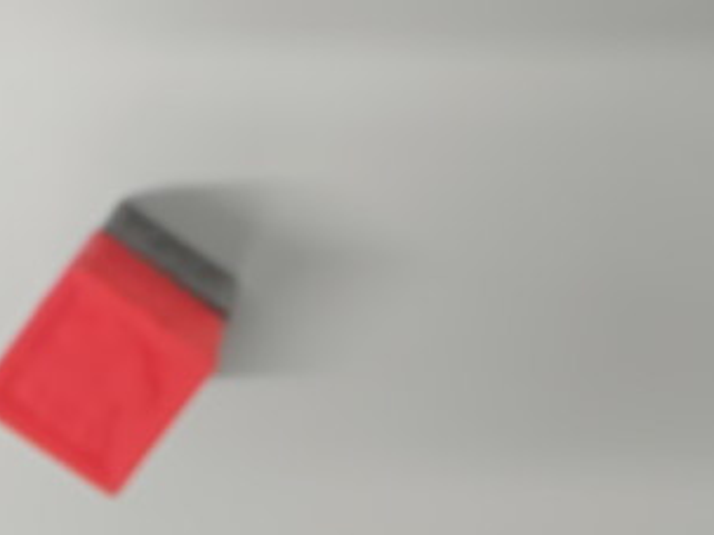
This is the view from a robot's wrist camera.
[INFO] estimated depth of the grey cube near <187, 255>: 444 mm
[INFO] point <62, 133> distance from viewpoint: 443 mm
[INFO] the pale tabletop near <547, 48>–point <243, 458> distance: 197 mm
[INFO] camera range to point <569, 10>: 447 mm
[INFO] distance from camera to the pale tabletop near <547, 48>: 449 mm
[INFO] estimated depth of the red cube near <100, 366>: 355 mm
